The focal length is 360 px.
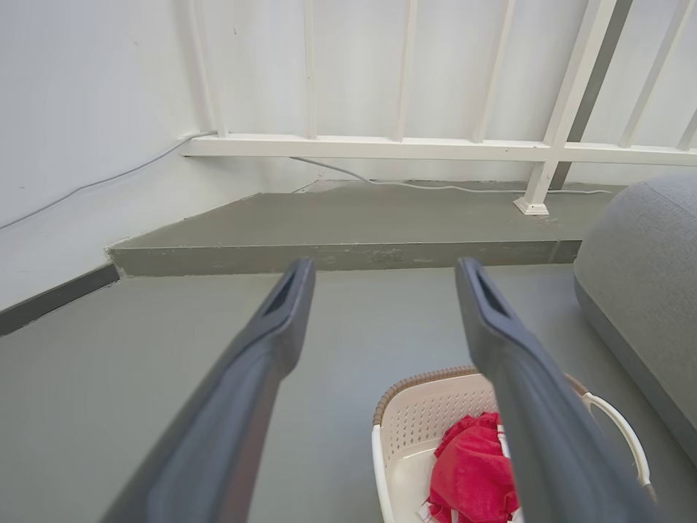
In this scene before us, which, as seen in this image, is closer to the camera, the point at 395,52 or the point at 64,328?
the point at 64,328

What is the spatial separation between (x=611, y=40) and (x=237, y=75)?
3.081 feet

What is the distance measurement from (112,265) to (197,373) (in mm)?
342

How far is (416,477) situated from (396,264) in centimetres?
44.9

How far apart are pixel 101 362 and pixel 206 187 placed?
0.421m

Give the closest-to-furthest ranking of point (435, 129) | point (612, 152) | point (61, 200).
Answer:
point (61, 200), point (612, 152), point (435, 129)

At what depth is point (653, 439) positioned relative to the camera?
0.507 metres

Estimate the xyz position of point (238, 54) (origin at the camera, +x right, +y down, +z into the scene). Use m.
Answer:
(-0.235, -0.442, 0.748)

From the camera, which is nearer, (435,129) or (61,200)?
(61,200)

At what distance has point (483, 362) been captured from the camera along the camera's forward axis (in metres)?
0.085

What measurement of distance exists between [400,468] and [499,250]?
0.542 metres

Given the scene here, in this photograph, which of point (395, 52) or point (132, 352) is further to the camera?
point (395, 52)

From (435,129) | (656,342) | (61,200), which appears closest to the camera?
(656,342)

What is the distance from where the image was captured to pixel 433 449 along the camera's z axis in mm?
509

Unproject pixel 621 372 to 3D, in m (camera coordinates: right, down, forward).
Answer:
(0.497, 0.203, 0.606)

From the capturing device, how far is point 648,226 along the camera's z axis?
0.501 meters

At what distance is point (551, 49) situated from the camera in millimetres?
867

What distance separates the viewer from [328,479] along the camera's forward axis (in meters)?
0.485

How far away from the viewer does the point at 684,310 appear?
440 mm

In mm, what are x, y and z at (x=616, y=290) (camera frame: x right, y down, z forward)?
(447, 50, 556)

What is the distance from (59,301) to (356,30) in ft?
2.865

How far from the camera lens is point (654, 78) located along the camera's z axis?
0.731 meters

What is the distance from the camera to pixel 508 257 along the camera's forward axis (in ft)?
2.750
